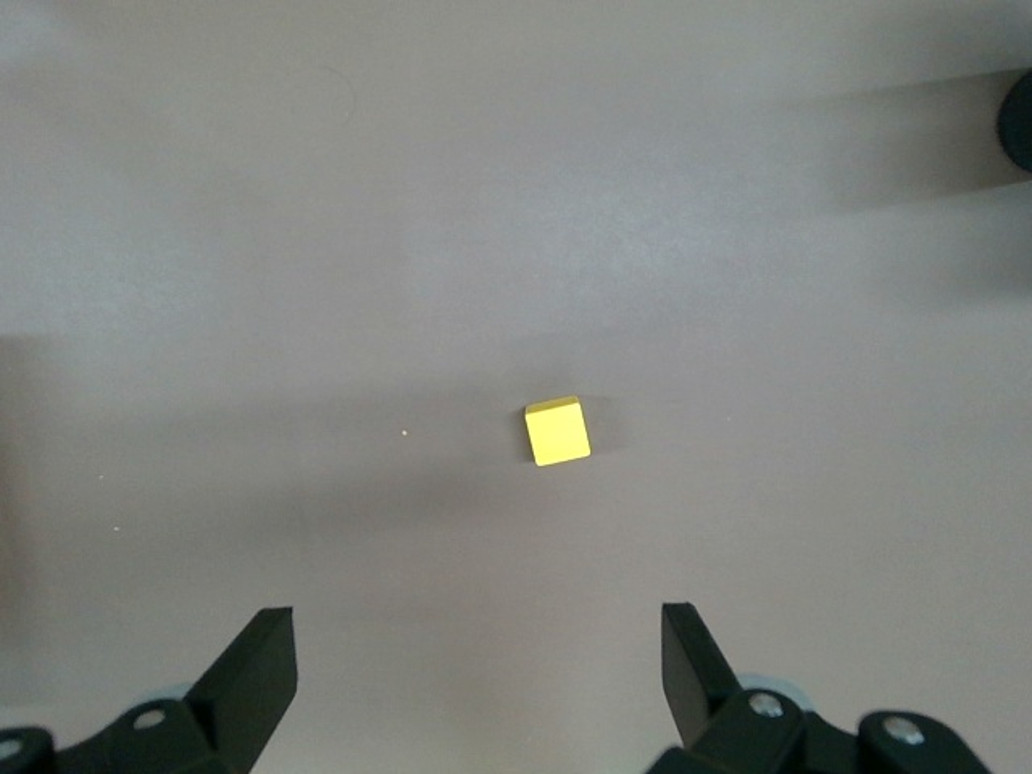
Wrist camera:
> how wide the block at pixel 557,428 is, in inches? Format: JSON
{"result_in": 1.9}
